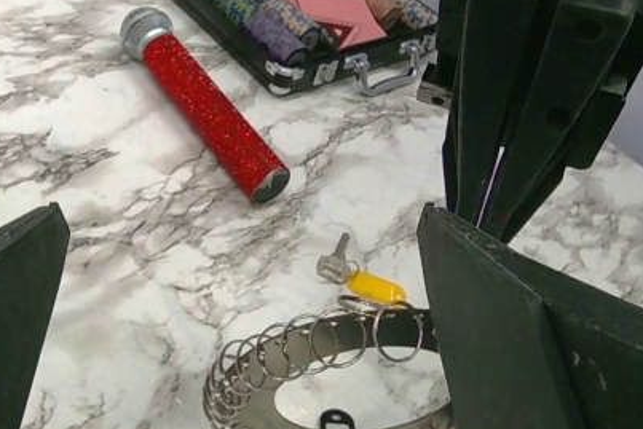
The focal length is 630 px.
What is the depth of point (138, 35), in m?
0.578
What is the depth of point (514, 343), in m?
0.094
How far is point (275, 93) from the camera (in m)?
0.621
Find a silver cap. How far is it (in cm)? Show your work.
Pixel: (144, 24)
Endpoints: (124, 46), (163, 11)
Apparent size = sqrt((163 - 124)**2 + (46 - 11)**2) = 52 px
Real size ~ 4.9 cm
Depth = focal length * real size / apparent size = 630 * 4.9 / 52 = 59.4 cm
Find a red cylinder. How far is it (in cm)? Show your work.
Pixel: (228, 136)
Endpoints: (197, 131), (232, 103)
Apparent size = sqrt((232 - 197)**2 + (131 - 103)**2) = 45 px
Real size ~ 3.8 cm
Depth = focal length * real size / apparent size = 630 * 3.8 / 45 = 53.2 cm
